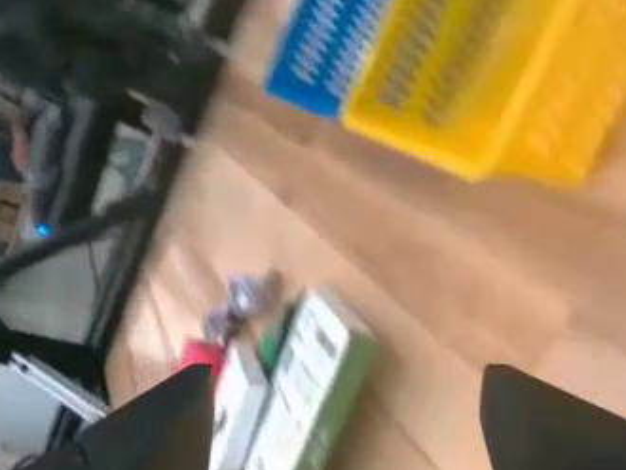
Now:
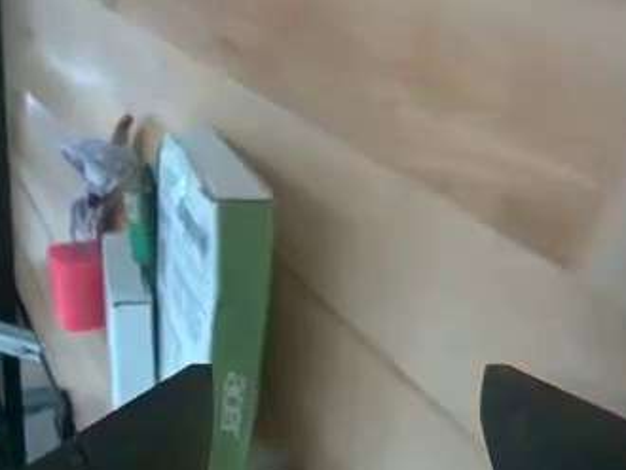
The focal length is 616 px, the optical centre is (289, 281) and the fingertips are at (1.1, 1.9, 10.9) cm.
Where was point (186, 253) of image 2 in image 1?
[316, 356]
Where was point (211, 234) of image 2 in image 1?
[341, 344]
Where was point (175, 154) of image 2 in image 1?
[315, 300]
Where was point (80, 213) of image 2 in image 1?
[212, 323]
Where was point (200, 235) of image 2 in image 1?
[330, 348]
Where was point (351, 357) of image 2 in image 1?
[394, 445]
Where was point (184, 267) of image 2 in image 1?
[311, 364]
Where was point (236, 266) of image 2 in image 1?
[348, 366]
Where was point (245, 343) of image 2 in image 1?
[334, 419]
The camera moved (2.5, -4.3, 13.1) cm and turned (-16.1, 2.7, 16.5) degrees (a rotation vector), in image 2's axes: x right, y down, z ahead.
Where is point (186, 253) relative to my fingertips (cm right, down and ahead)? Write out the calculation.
Same point in image 1: (316, 356)
Lens distortion: small
Without the rotation = (316, 356) rotated by (16.1, -2.7, -16.5) degrees = (283, 177)
Parallax in x = 283 - 186 = 97 px
Pixels from centre = 283 - 289 = -6 px
Depth = (focal length * move right - pixels from centre * move ahead) / parallax = (616 * 2.5 - (-6) * 13.1) / 97 = (1540 - (-78.6)) / 97 = 1618.6 / 97 = 16.7 cm
Right of the camera = (x - centre x) * depth / focal length = (186 - 289) * 16.7 / 616 = -2.8 cm
Down from the camera = (y - centre y) * depth / focal length = (253 - 281) * 16.7 / 616 = -0.8 cm
From the fingertips = (right, down, depth) - fingertips = (-2.8, -0.8, 16.7) - (1.1, 1.9, 10.9) = (-3.9, -2.7, 5.8) cm
Would closing now pinch that exact spot? no
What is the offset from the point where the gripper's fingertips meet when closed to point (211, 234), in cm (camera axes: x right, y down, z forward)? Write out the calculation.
Same point in image 1: (341, 344)
Lens distortion: small
Without the rotation = (341, 344) rotated by (16.1, -2.7, -16.5) degrees = (303, 158)
Parallax in x = 303 - 211 = 92 px
Pixels from centre = 303 - 289 = 14 px
Depth = (focal length * move right - pixels from centre * move ahead) / parallax = (616 * 2.5 - 14 * 13.1) / 92 = (1540 - 183.4) / 92 = 1356.6 / 92 = 14.7 cm
Right of the camera = (x - centre x) * depth / focal length = (211 - 289) * 14.7 / 616 = -1.9 cm
Down from the camera = (y - centre y) * depth / focal length = (234 - 281) * 14.7 / 616 = -1.1 cm
From the fingertips = (right, down, depth) - fingertips = (-1.9, -1.1, 14.7) - (1.1, 1.9, 10.9) = (-3.0, -3.0, 3.8) cm
Would closing now pinch that exact spot? no
